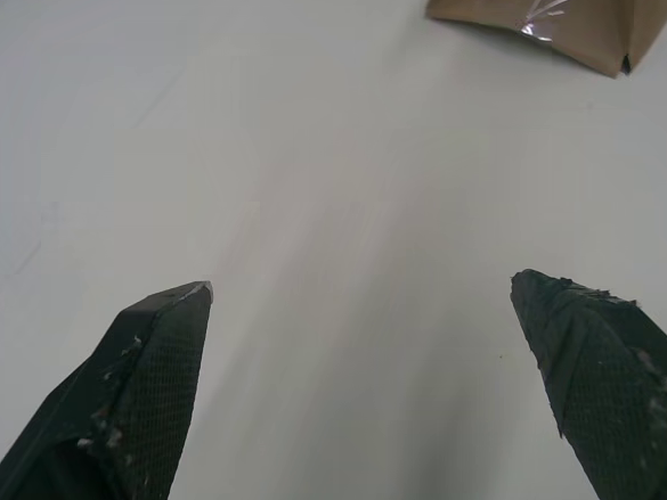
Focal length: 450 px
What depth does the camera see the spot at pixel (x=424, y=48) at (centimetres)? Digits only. 25.3
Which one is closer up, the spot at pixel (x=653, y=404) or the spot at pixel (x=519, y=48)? spot at pixel (x=653, y=404)
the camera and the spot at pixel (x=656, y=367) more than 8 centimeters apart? no
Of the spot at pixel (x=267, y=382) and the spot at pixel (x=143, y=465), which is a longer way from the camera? spot at pixel (x=267, y=382)
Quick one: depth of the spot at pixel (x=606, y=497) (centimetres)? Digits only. 7.1
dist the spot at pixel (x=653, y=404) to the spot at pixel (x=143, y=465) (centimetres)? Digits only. 7.2
